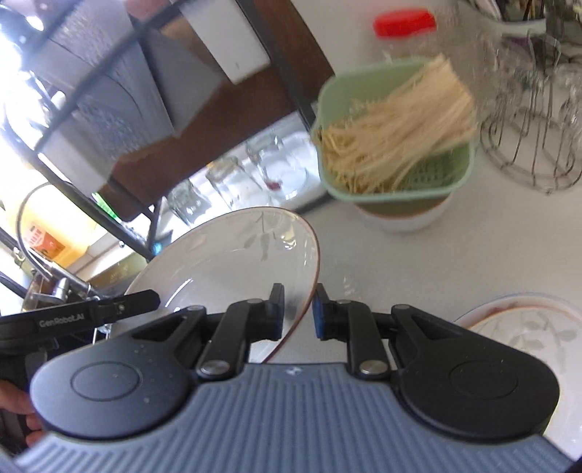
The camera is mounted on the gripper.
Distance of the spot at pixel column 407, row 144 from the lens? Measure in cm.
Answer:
20.2cm
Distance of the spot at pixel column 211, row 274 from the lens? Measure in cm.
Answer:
19.6cm
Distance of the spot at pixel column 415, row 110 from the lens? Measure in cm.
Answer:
18.6cm
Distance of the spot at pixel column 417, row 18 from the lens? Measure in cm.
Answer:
25.2cm
